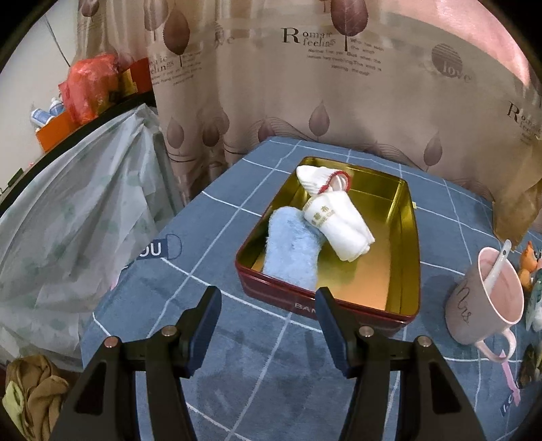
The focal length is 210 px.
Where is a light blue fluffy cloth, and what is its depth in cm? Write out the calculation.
Pixel: (294, 242)
Edges: (266, 242), (319, 252)
Apparent span = √((319 - 266)² + (252 - 242)²) = 54 px
Real span ≈ 5.8 cm
Distance from the camera = focal length × real span / apparent span = 210 × 5.8 / 54 = 22.6 cm
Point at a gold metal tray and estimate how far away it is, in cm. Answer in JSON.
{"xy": [382, 279], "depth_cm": 20.9}
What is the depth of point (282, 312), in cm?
19.5
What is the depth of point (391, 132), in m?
0.36
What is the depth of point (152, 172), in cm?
56.6
